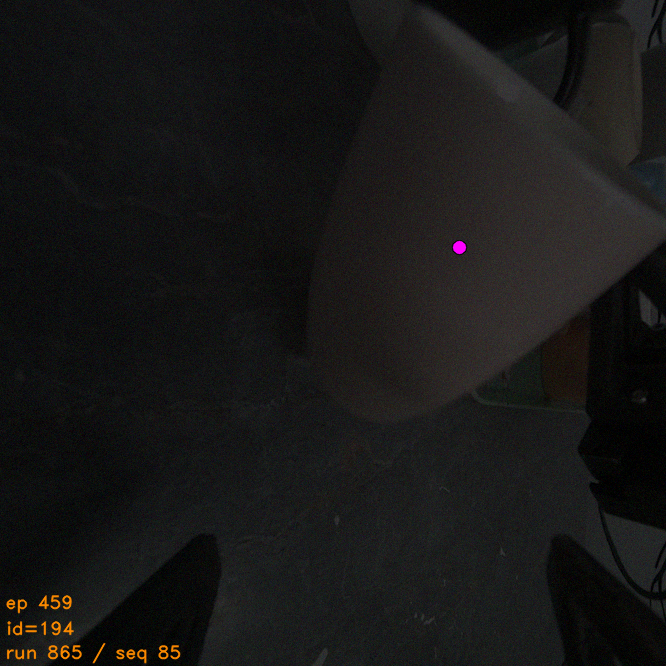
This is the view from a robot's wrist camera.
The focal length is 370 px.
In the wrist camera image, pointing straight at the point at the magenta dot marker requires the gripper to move up.
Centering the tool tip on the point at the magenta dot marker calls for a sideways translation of 0.018 metres to the right.
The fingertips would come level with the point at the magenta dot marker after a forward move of 0.019 metres.
